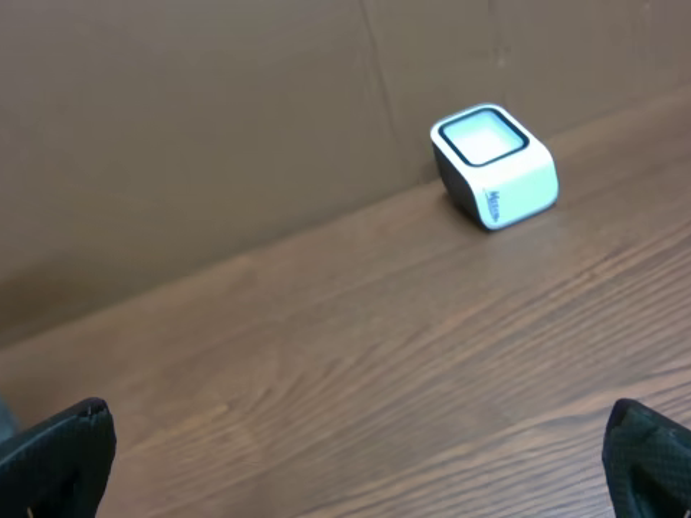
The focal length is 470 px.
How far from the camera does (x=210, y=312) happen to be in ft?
1.73

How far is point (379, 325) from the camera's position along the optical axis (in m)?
0.42

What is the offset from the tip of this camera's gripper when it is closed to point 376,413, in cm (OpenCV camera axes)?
(2.2, 7.9, 24.6)

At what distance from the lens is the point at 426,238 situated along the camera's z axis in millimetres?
512

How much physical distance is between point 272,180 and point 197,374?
26.2 cm

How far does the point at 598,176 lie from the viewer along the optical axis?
505 mm

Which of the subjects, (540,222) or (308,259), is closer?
(540,222)

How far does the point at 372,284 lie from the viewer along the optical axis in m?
0.47

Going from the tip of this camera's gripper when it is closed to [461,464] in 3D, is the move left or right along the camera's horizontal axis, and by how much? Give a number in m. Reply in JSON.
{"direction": "right", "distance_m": 0.071}

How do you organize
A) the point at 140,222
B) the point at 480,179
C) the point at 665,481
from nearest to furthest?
the point at 665,481, the point at 480,179, the point at 140,222

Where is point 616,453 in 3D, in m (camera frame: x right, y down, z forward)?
(0.049, 0.035, 0.082)

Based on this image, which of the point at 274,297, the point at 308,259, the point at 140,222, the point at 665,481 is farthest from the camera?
the point at 140,222

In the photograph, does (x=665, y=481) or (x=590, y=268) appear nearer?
(x=665, y=481)

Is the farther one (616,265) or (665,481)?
(616,265)

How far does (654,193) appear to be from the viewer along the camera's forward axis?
0.45 metres

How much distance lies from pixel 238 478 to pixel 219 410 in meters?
0.07

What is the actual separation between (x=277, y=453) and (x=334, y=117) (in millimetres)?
389

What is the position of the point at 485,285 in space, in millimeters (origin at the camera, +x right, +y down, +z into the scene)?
(126, 24, 418)

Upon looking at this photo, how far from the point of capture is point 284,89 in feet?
1.78

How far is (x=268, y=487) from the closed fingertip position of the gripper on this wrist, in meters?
0.26

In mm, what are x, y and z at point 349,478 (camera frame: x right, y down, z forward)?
(2, 144, 305)

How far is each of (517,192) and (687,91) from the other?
1.125ft

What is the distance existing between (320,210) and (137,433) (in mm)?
341

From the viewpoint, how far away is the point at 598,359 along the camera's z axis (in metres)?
0.32

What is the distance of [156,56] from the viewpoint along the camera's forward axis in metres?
0.51

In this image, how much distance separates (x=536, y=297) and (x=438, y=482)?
0.18 meters

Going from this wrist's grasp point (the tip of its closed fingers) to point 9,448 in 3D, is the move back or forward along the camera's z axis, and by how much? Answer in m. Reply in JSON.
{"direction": "back", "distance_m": 0.022}
